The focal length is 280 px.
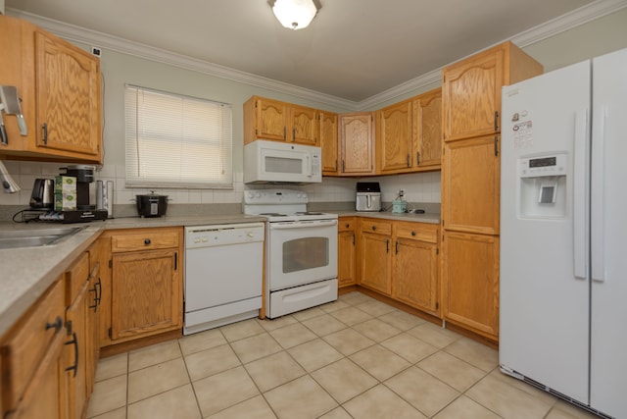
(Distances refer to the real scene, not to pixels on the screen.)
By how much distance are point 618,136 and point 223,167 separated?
290cm

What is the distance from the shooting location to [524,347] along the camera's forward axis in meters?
1.66

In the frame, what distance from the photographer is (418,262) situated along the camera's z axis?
2.57m

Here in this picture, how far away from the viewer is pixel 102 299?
74.5 inches

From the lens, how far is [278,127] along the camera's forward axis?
2977 mm

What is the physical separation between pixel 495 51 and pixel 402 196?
175 centimetres

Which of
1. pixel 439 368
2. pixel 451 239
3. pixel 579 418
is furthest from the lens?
pixel 451 239

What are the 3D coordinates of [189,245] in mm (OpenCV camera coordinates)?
(-955, 279, 2195)

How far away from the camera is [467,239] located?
214 cm

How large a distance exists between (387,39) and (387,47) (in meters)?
0.13

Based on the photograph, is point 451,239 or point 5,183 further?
point 451,239

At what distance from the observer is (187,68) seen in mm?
2768

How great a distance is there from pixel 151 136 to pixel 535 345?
129 inches

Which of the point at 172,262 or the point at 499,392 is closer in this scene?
the point at 499,392

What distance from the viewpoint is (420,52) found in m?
2.66

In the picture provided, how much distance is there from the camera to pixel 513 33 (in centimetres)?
234

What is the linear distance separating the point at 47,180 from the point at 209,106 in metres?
1.48

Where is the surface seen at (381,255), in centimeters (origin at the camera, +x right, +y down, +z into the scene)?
(71, 48, 295)

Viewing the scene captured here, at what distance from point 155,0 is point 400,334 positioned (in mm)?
3045

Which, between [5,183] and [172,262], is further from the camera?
[172,262]

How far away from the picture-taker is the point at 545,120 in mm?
1554

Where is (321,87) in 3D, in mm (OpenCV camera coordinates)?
(102, -1491, 3494)

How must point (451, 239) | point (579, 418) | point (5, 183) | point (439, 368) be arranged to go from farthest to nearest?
point (451, 239) > point (439, 368) > point (579, 418) > point (5, 183)
